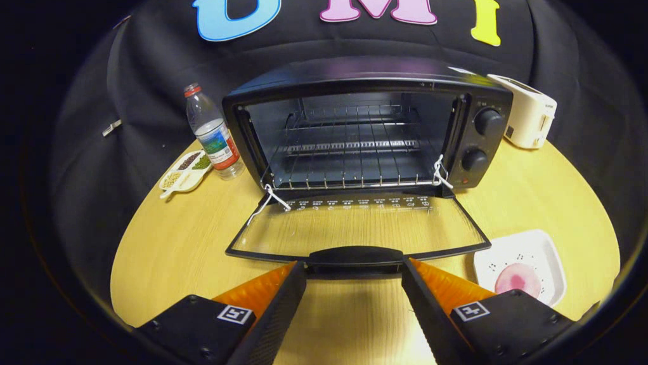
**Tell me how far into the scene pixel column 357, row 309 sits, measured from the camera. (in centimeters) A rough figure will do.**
19 cm from the camera.

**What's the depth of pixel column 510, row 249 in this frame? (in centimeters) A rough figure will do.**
The depth is 18 cm.

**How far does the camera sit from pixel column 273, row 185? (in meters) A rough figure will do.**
0.31 m.

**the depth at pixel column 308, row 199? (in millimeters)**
Maybe 338 mm.

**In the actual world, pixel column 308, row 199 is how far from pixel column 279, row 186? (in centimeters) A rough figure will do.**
Estimated: 6 cm.

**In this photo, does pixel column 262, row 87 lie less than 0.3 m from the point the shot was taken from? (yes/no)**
Yes.

